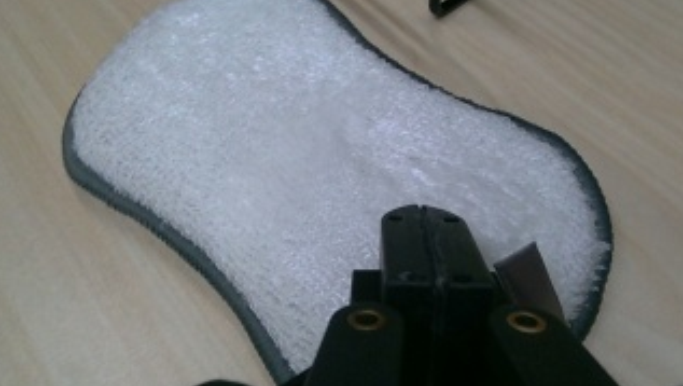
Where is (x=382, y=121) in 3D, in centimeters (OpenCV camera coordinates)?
(1.2, -2.0, 13.3)

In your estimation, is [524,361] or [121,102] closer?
[524,361]

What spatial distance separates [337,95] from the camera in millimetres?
146

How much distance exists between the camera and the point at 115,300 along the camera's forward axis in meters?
0.136

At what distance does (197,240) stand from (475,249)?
3.32 inches

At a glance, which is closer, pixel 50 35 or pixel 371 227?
pixel 371 227

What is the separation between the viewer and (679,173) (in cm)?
13.4

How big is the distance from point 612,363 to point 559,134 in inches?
2.72

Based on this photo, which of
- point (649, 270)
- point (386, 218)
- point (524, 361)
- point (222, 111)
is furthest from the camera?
point (222, 111)

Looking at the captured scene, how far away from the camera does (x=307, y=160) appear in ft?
0.457

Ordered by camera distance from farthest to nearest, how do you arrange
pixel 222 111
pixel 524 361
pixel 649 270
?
pixel 222 111, pixel 649 270, pixel 524 361

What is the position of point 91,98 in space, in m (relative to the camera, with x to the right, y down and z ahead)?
(-0.082, -0.031, 0.161)

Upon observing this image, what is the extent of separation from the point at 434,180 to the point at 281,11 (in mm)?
88

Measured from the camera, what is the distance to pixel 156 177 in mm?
145

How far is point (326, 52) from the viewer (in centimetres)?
15.7

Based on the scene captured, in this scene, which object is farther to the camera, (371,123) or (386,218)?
(371,123)

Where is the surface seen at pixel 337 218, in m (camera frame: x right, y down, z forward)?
(-0.001, 0.007, 0.128)

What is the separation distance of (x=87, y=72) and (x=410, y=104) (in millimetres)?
121

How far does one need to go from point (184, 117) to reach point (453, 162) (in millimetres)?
86

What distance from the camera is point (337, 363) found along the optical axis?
0.060 metres

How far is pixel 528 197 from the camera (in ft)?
0.371

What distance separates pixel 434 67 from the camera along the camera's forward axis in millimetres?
161
